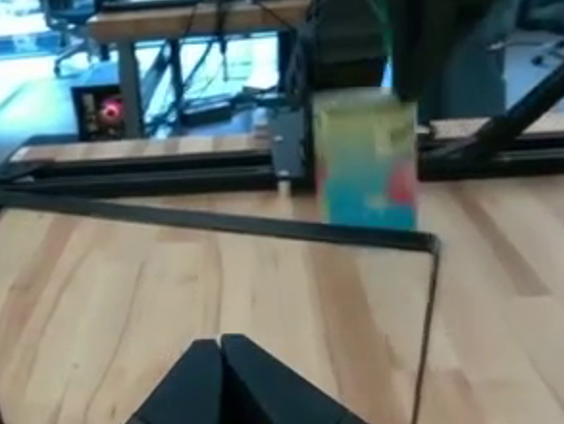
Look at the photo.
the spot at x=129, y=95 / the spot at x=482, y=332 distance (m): 1.672
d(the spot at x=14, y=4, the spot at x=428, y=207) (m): 3.858
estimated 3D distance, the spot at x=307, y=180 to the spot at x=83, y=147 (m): 0.309
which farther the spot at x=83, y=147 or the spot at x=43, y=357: spot at x=83, y=147
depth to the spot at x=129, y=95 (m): 1.938
